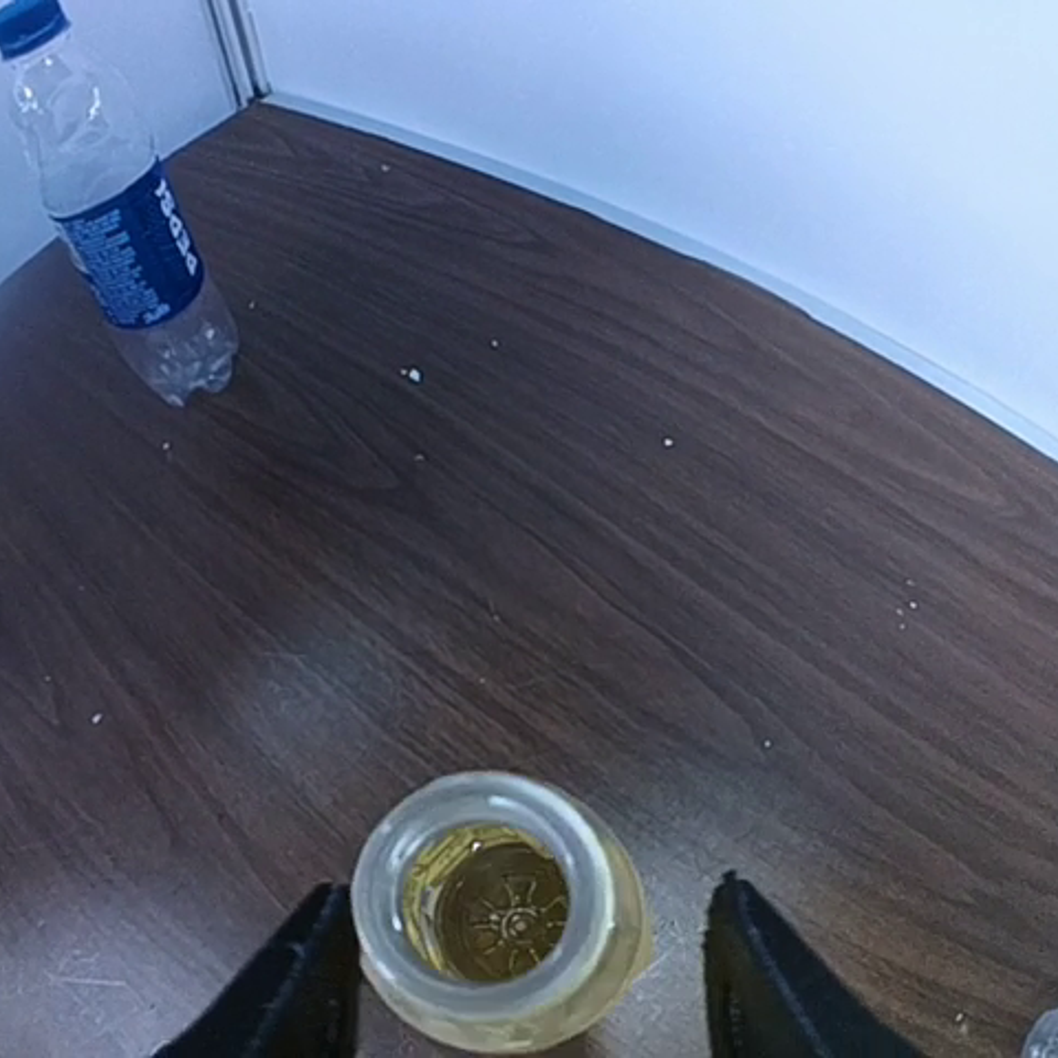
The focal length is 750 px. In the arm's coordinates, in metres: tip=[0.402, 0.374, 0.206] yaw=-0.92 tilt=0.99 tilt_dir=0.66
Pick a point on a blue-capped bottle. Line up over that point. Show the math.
Blue-capped bottle: pixel (109, 199)
Spot straight below the gripper: (546, 943)
Offset right in the image: about -0.179 m
Offset up in the image: about 0.262 m
Image right, in the arm's axes = (cos(yaw), sin(yaw)) = (cos(-0.92), sin(-0.92)) = (0.606, -0.796)
Image up, in the arm's axes = (-sin(yaw), cos(yaw)) = (0.796, 0.606)
Move = offset right * image right + offset up * image up = -0.179 * (0.606, -0.796) + 0.262 * (0.796, 0.606) = (0.100, 0.301) m
Target = tip + move = (0.402, 0.374) + (0.100, 0.301) = (0.502, 0.675) m
Length of the move = sqrt(0.100^2 + 0.301^2) = 0.317 m
Lined up before the move (within 0.02 m)? 0.317 >= 0.02, so no
